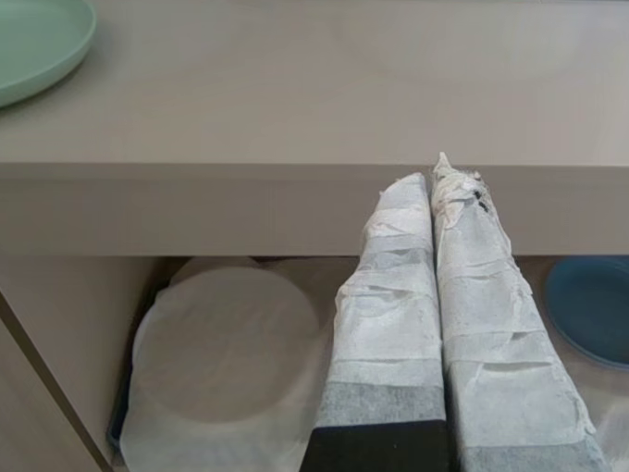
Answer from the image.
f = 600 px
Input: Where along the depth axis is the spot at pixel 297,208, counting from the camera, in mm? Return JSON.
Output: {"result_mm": 416}
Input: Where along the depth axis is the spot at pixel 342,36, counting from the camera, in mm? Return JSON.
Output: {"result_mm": 503}
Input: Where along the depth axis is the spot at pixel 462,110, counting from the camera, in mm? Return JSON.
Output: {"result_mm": 426}
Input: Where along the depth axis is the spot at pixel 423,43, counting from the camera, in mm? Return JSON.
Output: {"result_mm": 495}
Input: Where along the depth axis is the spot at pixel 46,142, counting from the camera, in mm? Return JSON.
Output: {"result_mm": 406}
